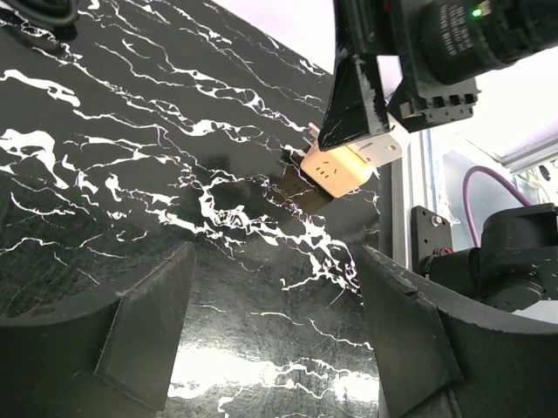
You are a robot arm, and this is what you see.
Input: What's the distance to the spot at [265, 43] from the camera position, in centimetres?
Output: About 42.0cm
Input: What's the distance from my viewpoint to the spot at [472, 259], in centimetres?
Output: About 36.7cm
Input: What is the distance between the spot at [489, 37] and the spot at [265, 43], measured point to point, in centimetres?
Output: About 29.6cm
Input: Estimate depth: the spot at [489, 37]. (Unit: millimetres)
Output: About 181mm
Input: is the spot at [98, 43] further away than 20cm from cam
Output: Yes
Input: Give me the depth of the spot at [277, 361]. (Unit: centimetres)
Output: About 28.8cm
